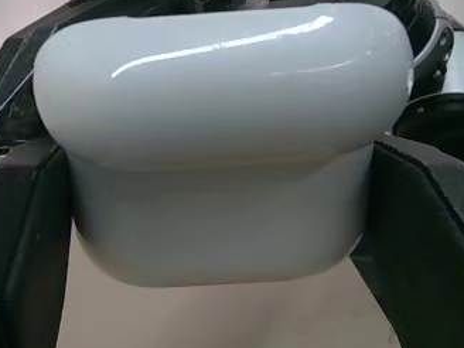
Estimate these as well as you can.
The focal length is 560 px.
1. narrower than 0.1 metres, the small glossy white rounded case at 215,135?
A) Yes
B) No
A) Yes
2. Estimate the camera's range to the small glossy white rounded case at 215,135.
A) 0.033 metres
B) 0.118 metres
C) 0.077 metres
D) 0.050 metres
C) 0.077 metres
